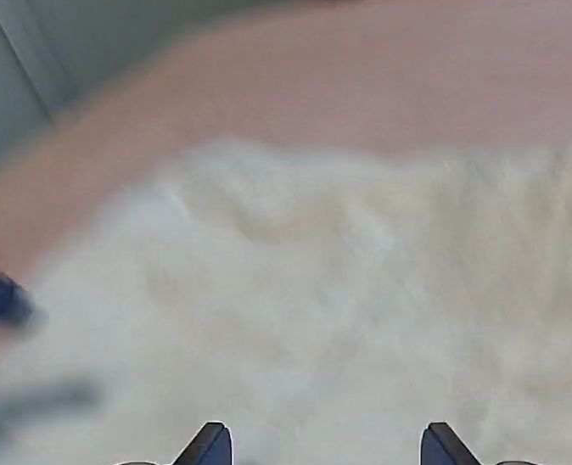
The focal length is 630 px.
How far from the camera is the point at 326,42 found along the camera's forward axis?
582 millimetres

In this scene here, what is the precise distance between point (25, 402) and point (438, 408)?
7.09 inches

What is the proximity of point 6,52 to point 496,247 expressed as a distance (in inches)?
37.98

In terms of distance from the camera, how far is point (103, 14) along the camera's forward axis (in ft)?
3.575

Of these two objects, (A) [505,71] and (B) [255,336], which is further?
(A) [505,71]

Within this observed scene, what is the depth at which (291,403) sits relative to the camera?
0.200 metres

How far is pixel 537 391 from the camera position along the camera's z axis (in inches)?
6.34

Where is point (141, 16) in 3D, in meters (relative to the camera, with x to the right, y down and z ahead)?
(-0.278, -0.414, 1.153)

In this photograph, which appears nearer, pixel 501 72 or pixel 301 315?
pixel 301 315

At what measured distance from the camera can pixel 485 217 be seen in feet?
0.693

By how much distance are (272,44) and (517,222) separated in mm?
489

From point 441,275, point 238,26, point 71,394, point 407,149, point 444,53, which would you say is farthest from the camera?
point 238,26

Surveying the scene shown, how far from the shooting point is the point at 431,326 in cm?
19.8

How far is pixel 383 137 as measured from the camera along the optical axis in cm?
39.1

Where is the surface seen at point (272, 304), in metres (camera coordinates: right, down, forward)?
(-0.005, 0.027, 0.242)

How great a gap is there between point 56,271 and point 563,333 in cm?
24.6

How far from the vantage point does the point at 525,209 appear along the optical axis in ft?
0.657

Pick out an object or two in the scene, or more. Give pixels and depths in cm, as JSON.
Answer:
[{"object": "pants", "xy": [378, 299], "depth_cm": 21.9}]
